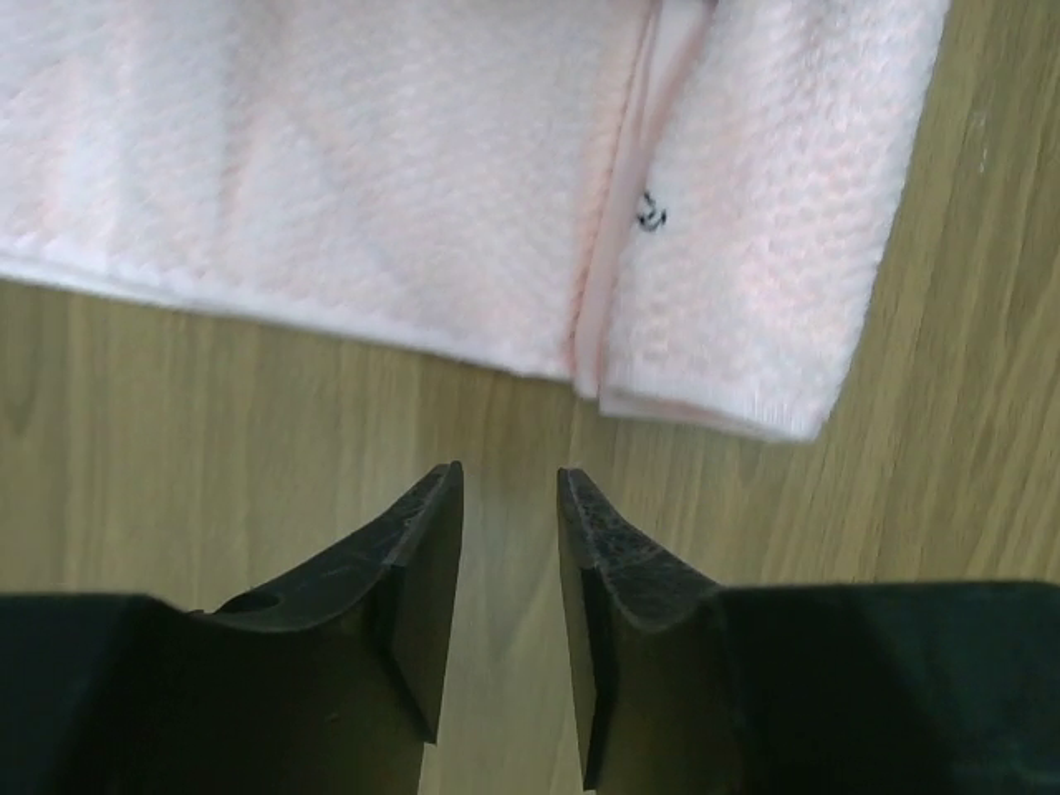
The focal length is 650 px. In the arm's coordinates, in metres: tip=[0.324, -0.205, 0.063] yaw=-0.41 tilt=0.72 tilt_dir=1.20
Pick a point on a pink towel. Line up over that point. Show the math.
Pink towel: pixel (381, 166)
Going straight down, the gripper lands at: (520, 435)
Gap right in the picture ≈ -0.036 m
Gap up in the picture ≈ 0.075 m
Picture right, in the arm's axes = (cos(yaw), sin(yaw)) = (cos(-0.41), sin(-0.41)) = (0.917, -0.399)
Picture up, in the arm's axes = (-sin(yaw), cos(yaw)) = (0.399, 0.917)
Move = gap right × picture right + gap up × picture up = -0.036 × (0.917, -0.399) + 0.075 × (0.399, 0.917) = (-0.003, 0.083) m
Goal = tip + move = (0.324, -0.205) + (-0.003, 0.083) = (0.321, -0.122) m
Length of the move = √((-0.003)² + 0.083²) = 0.083 m
Lined up to begin with (within 0.02 m)? 0.083 ≥ 0.02, so no
